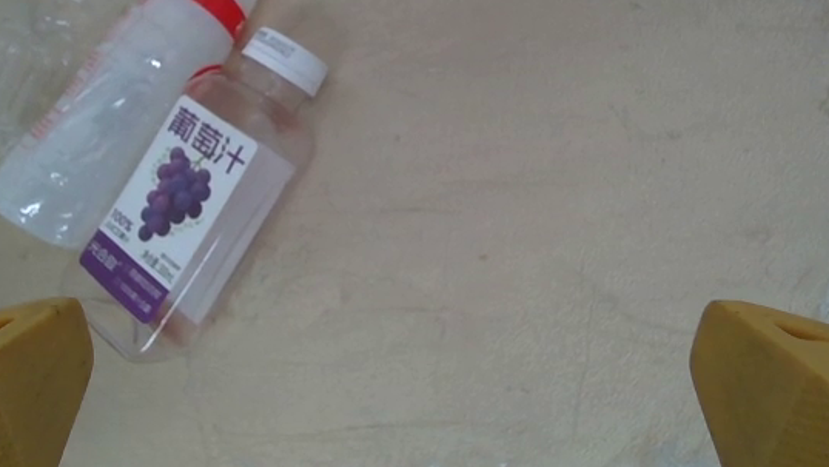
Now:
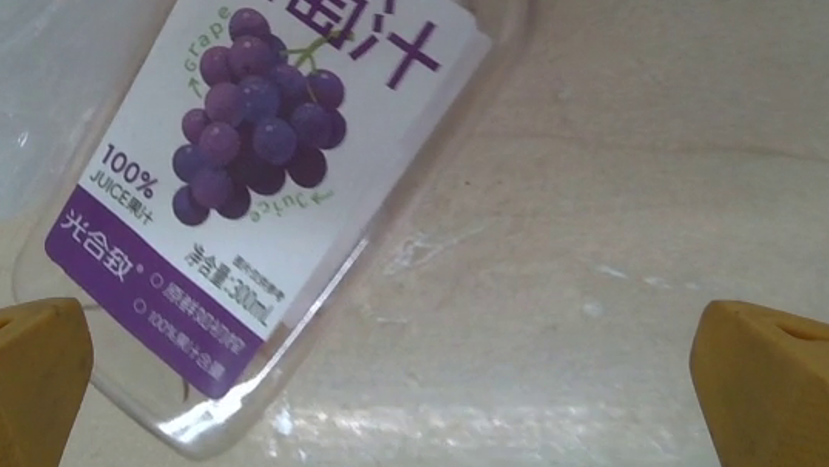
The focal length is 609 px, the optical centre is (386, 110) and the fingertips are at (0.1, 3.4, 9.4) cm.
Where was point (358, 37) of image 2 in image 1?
[216, 154]
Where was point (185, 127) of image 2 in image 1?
[148, 198]
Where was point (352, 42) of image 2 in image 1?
[214, 156]
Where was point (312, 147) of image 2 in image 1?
[197, 201]
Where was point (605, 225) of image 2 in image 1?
[348, 253]
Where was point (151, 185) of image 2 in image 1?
[130, 225]
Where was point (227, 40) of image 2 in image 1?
[168, 160]
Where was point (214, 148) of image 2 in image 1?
[159, 206]
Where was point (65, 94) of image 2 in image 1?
[101, 186]
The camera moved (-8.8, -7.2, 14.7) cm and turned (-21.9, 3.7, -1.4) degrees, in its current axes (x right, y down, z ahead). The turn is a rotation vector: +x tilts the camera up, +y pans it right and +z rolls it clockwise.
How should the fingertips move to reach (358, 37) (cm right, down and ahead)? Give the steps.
Same point in image 1: (216, 154)
Lens distortion: small
Corrected for the turn = (216, 154) rotated by (21.9, -3.7, 1.4) degrees = (165, -92)
Disparity in x = 165 - 358 = -193 px
Pixels from centre = 165 - 386 = -221 px
Depth = (focal length * move right - pixels from centre * move ahead) / disparity = (609 * (-8.8) - (-221) * 14.7) / (-193) = (-5359.2 - (-3248.7)) / (-193) = -2110.5 / (-193) = 10.9 cm
Right of the camera = (x - centre x) * depth / focal length = (358 - 386) * 10.9 / 609 = -0.5 cm
Down from the camera = (y - centre y) * depth / focal length = (37 - 110) * 10.9 / 609 = -1.3 cm
From the fingertips = (right, down, depth) - fingertips = (-0.5, -1.3, 10.9) - (0.1, 3.4, 9.4) = (-0.6, -4.7, 1.5) cm
Is that point where the fingertips would close? no
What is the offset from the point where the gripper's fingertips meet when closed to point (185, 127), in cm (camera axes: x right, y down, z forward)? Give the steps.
Same point in image 1: (148, 198)
Lens distortion: small
Corrected for the turn = (148, 198) rotated by (21.9, -3.7, 1.4) degrees = (96, -46)
Disparity in y = -46 - 127 = -173 px
Pixels from centre = -46 - 110 = -156 px
Depth = (focal length * move down - pixels from centre * move ahead) / disparity = (609 * (-7.2) - (-156) * 14.7) / (-173) = (-4384.8 - (-2293.2)) / (-173) = -2091.6 / (-173) = 12.1 cm
Right of the camera = (x - centre x) * depth / focal length = (185 - 386) * 12.1 / 609 = -4.0 cm
Down from the camera = (y - centre y) * depth / focal length = (127 - 110) * 12.1 / 609 = 0.3 cm
From the fingertips = (right, down, depth) - fingertips = (-4.0, 0.3, 12.1) - (0.1, 3.4, 9.4) = (-4.1, -3.1, 2.7) cm
Is that point where the fingertips would close? no
